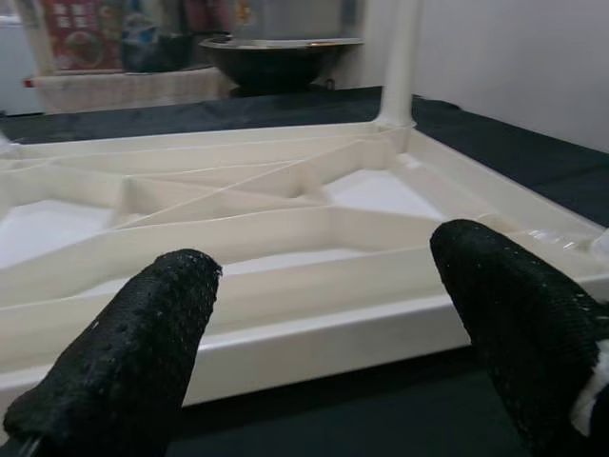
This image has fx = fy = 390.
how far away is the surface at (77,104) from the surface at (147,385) 118.5 centimeters
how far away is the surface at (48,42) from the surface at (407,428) 122.3 centimeters
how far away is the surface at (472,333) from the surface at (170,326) 6.3 centimeters
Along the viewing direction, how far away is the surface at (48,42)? 99.1 centimeters
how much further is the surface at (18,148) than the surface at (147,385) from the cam 31.4 centimeters
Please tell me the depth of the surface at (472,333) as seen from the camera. 8.5 centimeters
